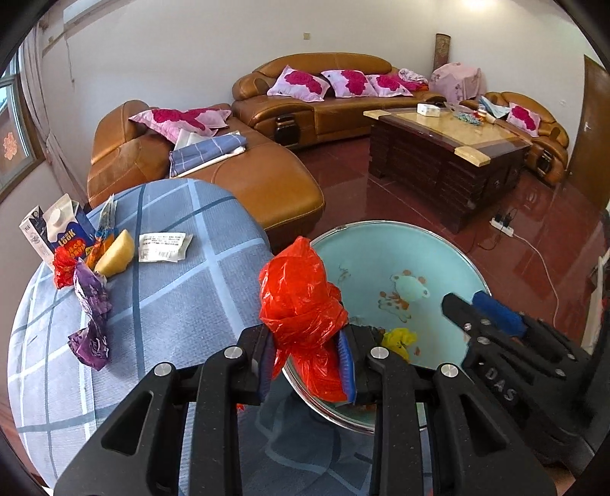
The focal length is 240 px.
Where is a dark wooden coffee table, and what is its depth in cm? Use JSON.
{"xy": [450, 149], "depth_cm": 84.0}
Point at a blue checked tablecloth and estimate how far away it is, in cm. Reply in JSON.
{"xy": [171, 298], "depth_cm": 20.2}
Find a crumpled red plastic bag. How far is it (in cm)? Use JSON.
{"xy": [300, 301], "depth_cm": 9.0}
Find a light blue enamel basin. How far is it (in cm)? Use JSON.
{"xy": [381, 248], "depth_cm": 28.5}
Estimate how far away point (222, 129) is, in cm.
143.2
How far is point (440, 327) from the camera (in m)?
0.26
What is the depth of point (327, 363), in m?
0.10
